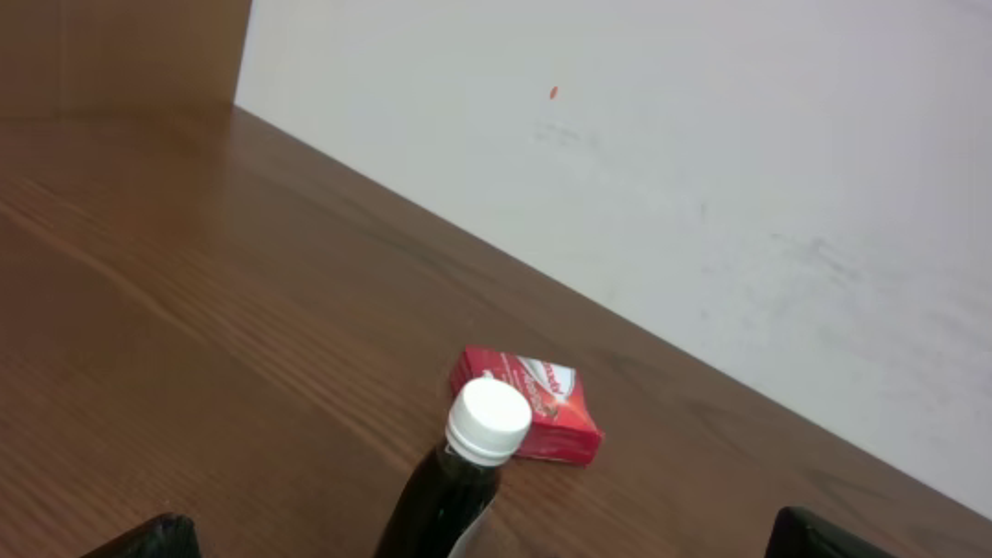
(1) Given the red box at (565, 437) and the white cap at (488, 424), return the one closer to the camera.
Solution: the white cap
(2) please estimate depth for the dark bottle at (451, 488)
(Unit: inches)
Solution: about 9.0 in
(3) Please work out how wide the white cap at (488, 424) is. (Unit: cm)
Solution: about 2.9 cm
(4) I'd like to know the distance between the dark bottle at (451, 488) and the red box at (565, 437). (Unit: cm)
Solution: about 16.2 cm
